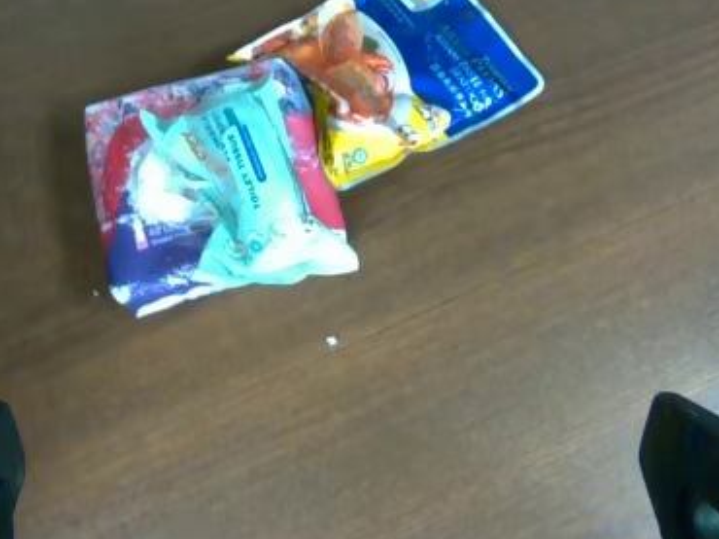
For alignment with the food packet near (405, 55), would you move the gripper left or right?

That's right.

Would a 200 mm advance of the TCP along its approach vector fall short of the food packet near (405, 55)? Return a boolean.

True

